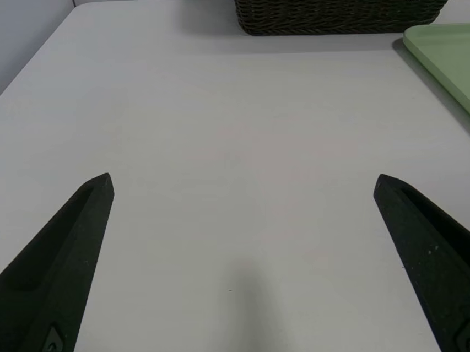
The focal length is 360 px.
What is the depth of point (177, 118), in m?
0.32
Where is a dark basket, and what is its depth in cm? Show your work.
Position in the image: (333, 14)
Edge pixels: (236, 14), (438, 14)
Size in the image = 438 − 236 = 202 px
Physical size ≈ 23.9 cm
Distance from the camera = focal length × physical size ÷ size in the image = 360 × 23.9 ÷ 202 = 42.6 cm
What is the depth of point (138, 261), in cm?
21.1
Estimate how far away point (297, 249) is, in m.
0.21
